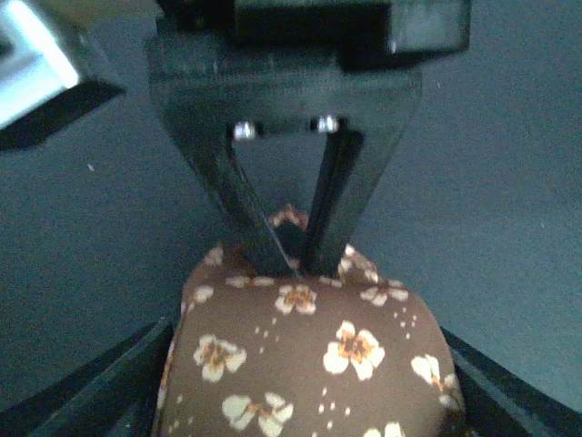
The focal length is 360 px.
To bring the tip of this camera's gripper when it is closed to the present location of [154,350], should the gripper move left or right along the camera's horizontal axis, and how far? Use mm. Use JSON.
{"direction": "left", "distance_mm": 33}

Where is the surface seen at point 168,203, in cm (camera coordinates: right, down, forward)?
(-6.0, -0.9, 17.4)

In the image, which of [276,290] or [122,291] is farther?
[122,291]

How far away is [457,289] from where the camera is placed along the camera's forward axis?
137mm

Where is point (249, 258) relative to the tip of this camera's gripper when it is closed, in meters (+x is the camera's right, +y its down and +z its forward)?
(-0.013, -0.022, 0.012)

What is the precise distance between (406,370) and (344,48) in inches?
2.69

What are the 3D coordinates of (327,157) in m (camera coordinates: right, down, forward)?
(0.012, -0.022, 0.124)

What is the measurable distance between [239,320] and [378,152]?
5.5cm

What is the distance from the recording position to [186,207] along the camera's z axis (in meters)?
0.17

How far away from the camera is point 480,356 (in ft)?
0.24

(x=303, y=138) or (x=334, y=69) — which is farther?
(x=303, y=138)

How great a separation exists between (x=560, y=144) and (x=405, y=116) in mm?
141

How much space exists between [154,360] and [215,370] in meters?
0.03

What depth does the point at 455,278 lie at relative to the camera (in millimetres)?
140

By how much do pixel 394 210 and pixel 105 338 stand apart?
131mm

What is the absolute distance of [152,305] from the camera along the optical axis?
0.14 metres

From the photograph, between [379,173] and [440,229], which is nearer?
[379,173]

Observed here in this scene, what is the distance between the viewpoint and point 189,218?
0.17 metres

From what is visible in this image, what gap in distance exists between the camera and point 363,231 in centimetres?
15.6

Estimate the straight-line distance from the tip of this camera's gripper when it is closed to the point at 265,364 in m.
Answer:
0.03

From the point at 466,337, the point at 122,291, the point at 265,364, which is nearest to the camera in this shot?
the point at 265,364

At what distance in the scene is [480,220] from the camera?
0.15 metres

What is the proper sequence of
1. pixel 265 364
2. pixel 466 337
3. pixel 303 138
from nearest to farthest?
pixel 265 364 < pixel 466 337 < pixel 303 138

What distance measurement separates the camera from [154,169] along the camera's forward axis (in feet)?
0.62

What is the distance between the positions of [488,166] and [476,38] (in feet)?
0.41

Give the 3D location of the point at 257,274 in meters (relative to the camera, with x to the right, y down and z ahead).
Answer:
(-0.011, 0.017, 0.112)

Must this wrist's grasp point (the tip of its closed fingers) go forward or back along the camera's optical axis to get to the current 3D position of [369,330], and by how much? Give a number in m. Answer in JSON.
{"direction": "back", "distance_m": 0.027}
